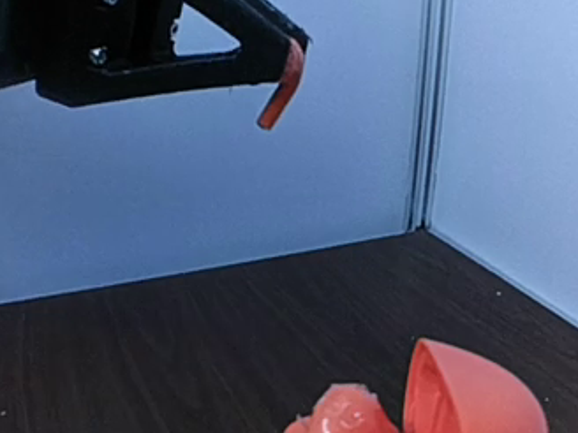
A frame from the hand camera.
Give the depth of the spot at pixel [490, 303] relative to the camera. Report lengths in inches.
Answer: Somewhere near 26.8 in.
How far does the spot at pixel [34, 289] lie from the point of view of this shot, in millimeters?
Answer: Roughly 723 mm.
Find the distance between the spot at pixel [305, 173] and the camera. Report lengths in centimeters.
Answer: Approximately 83.3 cm.
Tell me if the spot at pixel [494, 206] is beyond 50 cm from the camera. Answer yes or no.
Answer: yes
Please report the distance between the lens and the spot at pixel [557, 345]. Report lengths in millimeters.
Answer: Around 593 mm.
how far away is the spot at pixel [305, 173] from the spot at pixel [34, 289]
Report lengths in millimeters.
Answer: Approximately 400 mm.
